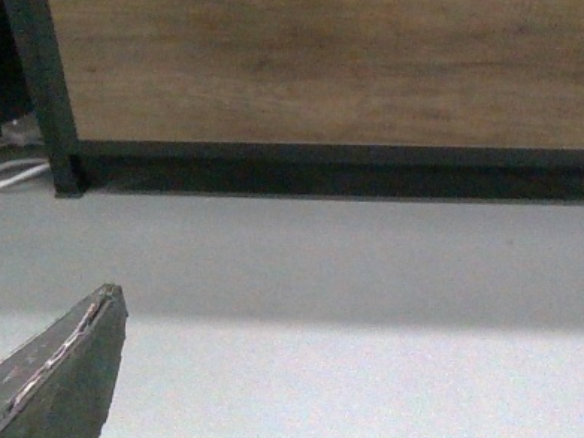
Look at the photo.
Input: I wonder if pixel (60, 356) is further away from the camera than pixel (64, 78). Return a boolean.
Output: False
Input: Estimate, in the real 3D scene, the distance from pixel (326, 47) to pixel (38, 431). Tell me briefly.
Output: Looks like 849 mm.
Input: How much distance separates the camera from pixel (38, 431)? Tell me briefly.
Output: Maybe 79 mm.
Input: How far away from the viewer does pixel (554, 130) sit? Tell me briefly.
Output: It's roughly 913 mm from the lens.
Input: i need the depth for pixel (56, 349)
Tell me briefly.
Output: 84 mm.
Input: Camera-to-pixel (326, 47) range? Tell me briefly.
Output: I'd estimate 874 mm.
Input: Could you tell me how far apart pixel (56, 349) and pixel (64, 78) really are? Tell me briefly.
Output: The distance is about 972 mm.
